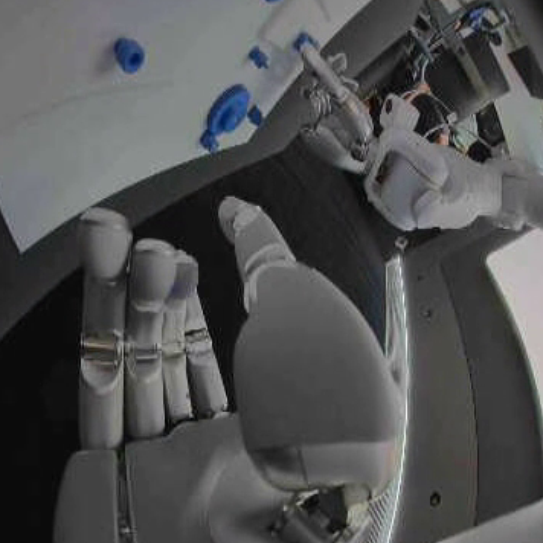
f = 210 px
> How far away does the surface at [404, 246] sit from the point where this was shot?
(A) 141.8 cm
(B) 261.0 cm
(B)
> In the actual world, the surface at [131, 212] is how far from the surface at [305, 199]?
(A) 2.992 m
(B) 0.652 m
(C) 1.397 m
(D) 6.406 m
(C)
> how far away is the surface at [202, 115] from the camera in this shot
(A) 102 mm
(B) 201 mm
(B)
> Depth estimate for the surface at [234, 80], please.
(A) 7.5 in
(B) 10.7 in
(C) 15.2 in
(A)
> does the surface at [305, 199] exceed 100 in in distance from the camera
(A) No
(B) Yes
(A)
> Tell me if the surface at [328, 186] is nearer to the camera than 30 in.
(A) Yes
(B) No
(B)
